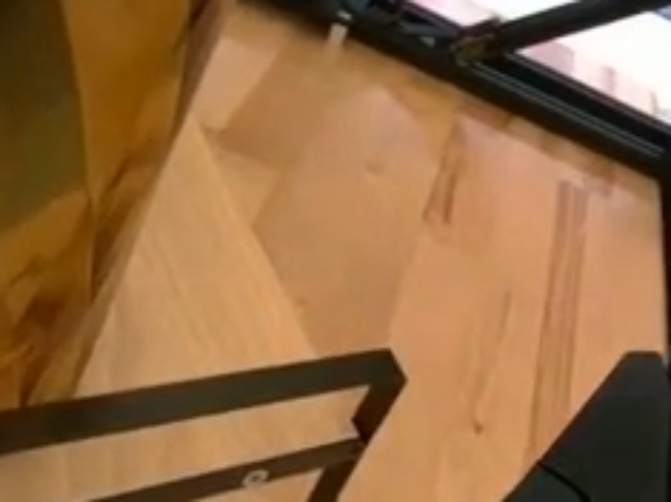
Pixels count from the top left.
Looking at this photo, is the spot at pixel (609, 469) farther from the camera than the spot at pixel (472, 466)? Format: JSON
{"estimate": false}

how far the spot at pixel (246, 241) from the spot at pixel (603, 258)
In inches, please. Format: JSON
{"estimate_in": 15.5}

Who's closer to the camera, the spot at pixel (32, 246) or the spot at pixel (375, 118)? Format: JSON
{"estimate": "spot at pixel (32, 246)"}

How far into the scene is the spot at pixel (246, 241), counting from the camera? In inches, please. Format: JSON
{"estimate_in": 13.4}

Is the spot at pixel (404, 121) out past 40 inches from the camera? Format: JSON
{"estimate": false}

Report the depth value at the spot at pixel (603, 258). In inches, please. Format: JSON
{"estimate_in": 26.1}

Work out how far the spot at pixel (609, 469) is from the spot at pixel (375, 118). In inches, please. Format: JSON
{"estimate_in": 24.9}

